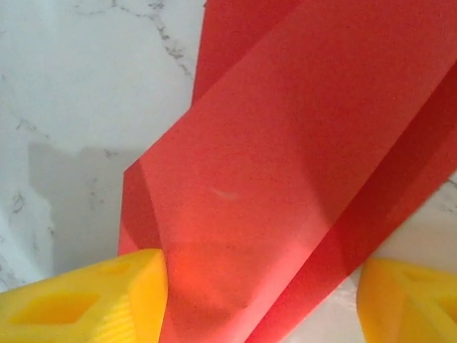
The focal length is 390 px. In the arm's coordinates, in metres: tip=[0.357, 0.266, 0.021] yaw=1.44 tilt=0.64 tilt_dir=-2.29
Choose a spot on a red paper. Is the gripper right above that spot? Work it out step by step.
Red paper: pixel (249, 179)
Where the gripper would land: (268, 271)
Gap right in the picture ≈ -0.005 m
Gap up in the picture ≈ 0.022 m
Picture right, in the arm's axes = (cos(yaw), sin(yaw)) = (cos(1.44), sin(1.44)) = (0.130, 0.991)
Picture up, in the arm's axes = (-sin(yaw), cos(yaw)) = (-0.991, 0.130)
Move = gap right × picture right + gap up × picture up = -0.005 × (0.130, 0.991) + 0.022 × (-0.991, 0.130) = (-0.022, -0.002) m
Goal = tip + move = (0.357, 0.266) + (-0.022, -0.002) = (0.335, 0.264) m
Distance to move = √((-0.022)² + (-0.002)²) = 0.022 m
Lined up (within 0.02 m)? 0.022 ≥ 0.02, so no
